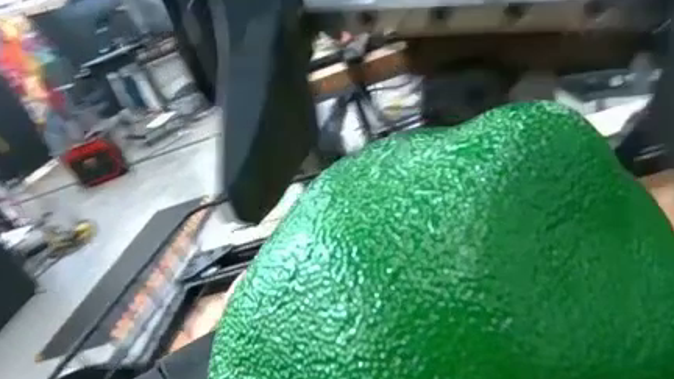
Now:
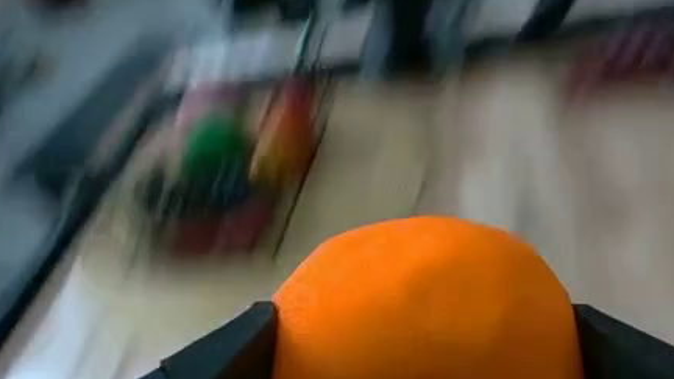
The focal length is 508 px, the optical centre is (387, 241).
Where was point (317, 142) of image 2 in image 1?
hidden
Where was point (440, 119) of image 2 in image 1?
hidden
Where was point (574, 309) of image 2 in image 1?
on the gripper
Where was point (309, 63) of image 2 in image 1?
hidden
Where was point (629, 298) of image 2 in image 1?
out of view
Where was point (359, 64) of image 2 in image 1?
hidden
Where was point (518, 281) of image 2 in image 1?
moved
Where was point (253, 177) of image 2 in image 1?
out of view
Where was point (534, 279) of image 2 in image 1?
moved
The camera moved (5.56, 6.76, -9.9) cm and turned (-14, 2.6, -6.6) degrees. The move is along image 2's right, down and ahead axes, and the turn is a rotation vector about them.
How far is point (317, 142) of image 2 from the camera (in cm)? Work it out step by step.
Same point in image 1: hidden, so can't triangulate
Estimated depth ≈ 54.6 cm
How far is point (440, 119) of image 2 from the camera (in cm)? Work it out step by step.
Same point in image 1: hidden, so can't triangulate
Estimated depth ≈ 53.8 cm
